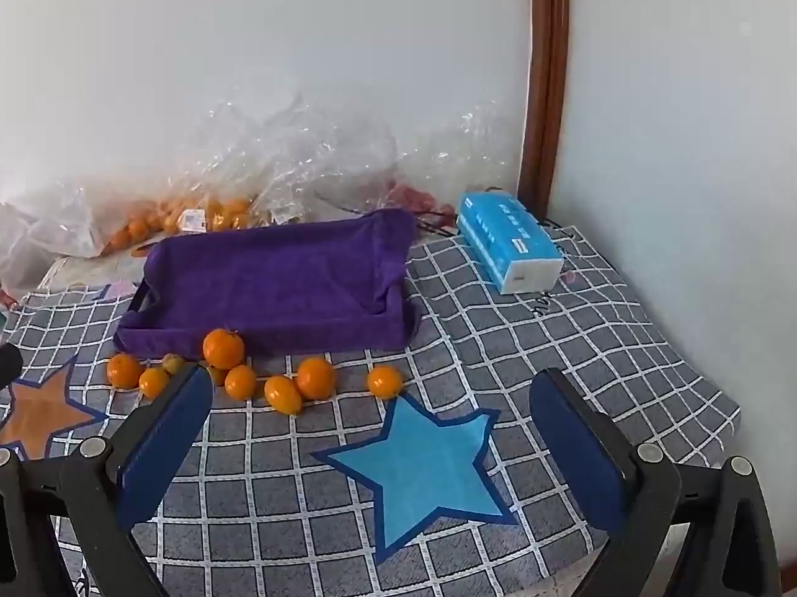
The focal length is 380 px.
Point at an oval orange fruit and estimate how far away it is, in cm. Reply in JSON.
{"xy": [316, 375], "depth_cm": 33.8}
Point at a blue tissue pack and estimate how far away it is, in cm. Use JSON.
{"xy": [523, 261], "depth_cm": 42.3}
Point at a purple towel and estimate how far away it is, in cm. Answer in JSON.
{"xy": [295, 286], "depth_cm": 48.0}
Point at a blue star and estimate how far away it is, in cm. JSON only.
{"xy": [423, 471], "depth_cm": 28.0}
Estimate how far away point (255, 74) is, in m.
0.575
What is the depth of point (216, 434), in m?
0.310
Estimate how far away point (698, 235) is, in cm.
35.9
